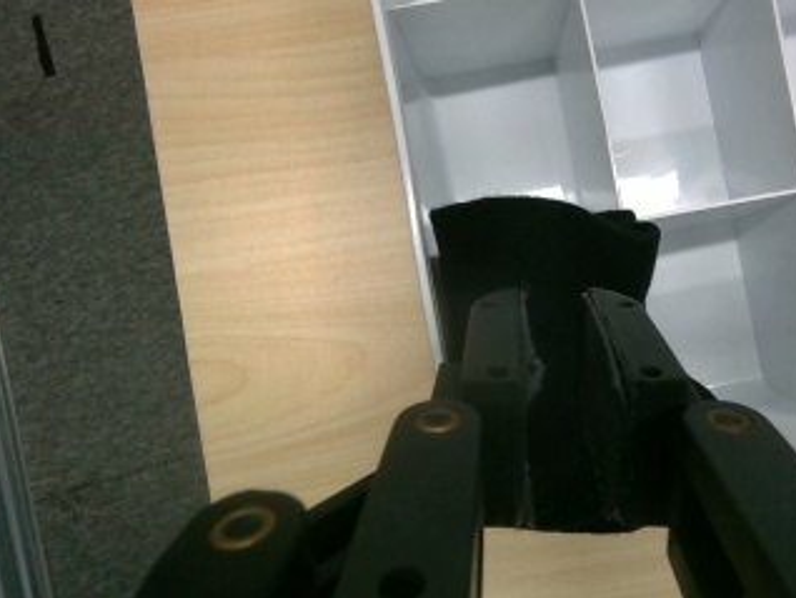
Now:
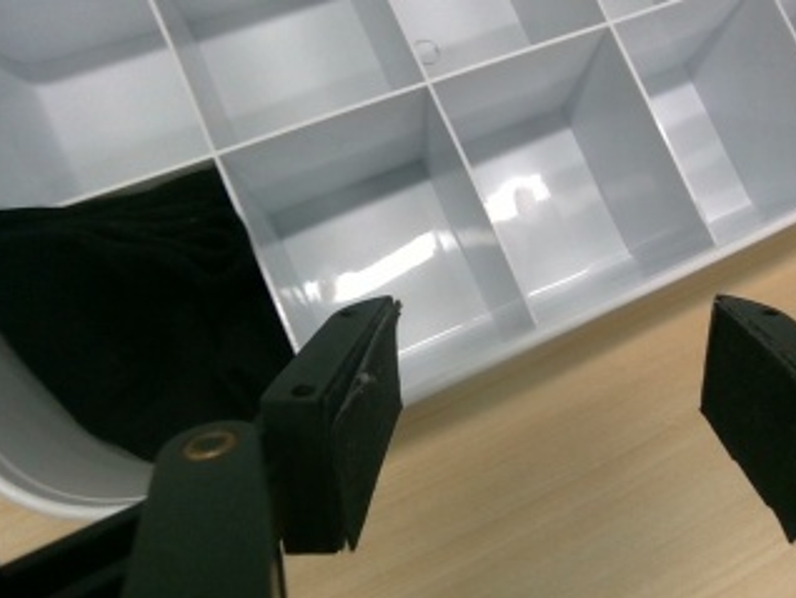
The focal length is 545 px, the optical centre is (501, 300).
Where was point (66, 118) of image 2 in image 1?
[450, 126]
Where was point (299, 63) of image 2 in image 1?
[644, 108]
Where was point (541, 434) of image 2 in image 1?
hidden
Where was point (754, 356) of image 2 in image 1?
on the gripper
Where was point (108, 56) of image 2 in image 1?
[492, 76]
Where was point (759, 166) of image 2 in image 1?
out of view
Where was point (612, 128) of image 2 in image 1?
out of view
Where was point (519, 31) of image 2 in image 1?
out of view
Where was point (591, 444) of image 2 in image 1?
out of view
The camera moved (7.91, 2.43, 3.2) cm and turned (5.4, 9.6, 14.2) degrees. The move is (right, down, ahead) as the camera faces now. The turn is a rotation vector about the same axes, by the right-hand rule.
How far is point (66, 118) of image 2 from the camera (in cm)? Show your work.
In image 1: (450, 126)
Lens distortion: small
With the camera's turn undone = (450, 126) rotated by (-5.4, -9.6, -14.2) degrees = (323, 205)
Parallax in x = 323 - 66 = 257 px
Pixels from centre = 323 - 501 = -178 px
Depth = (focal length * move right - pixels from centre * move ahead) / parallax = (545 * 7.91 - (-178) * 3.2) / 257 = (4310.95 - (-569.6)) / 257 = 4880.55 / 257 = 19.0 cm
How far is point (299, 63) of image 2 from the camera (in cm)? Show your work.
In image 1: (644, 108)
Lens distortion: small
With the camera's turn undone = (644, 108) rotated by (-5.4, -9.6, -14.2) degrees = (506, 151)
Parallax in x = 506 - 299 = 207 px
Pixels from centre = 506 - 501 = 5 px
Depth = (focal length * move right - pixels from centre * move ahead) / parallax = (545 * 7.91 - 5 * 3.2) / 207 = (4310.95 - 16) / 207 = 4294.95 / 207 = 20.7 cm
